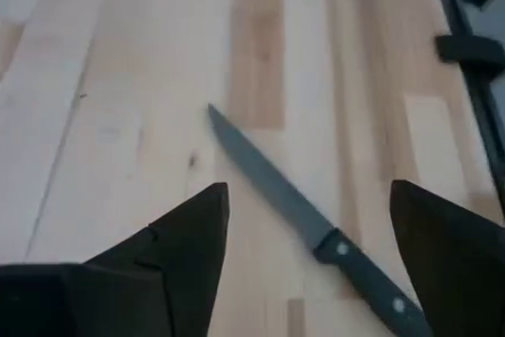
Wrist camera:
Question: Is the gripper lined up with the knife near (302, 216) to within 5 cm?
Answer: no

Question: how far ahead of the gripper tips is the knife near (302, 216) along its axis
Measure in cm. No need to be exact. Reply in plain English.
Answer: Approximately 9 cm.

